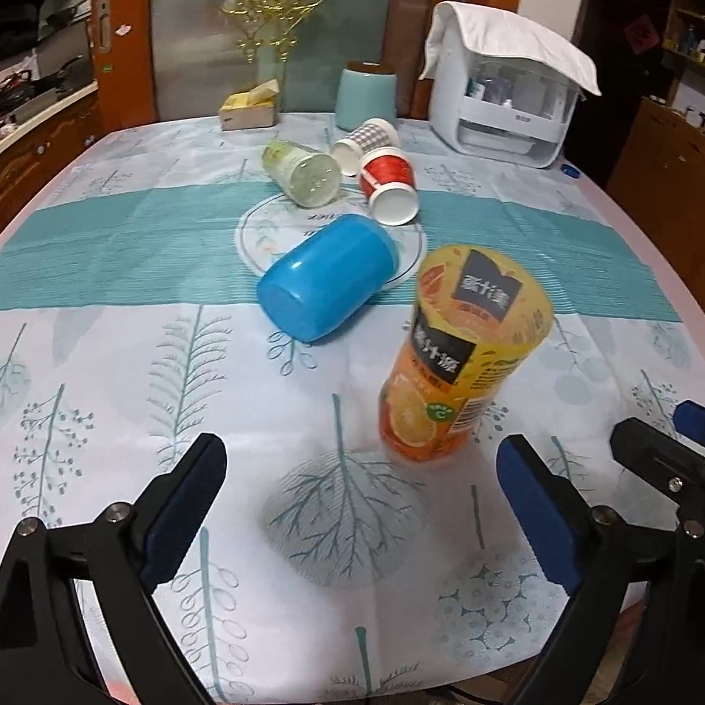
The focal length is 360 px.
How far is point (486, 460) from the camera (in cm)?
22.5
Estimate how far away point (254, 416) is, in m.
0.228
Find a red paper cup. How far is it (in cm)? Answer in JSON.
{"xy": [387, 177], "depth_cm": 35.5}
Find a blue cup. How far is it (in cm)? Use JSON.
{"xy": [312, 288], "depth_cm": 23.9}
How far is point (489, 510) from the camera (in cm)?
20.2
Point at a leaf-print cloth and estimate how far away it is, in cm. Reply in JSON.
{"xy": [110, 333], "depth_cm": 25.5}
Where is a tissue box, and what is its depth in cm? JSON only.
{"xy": [237, 113], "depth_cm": 53.8}
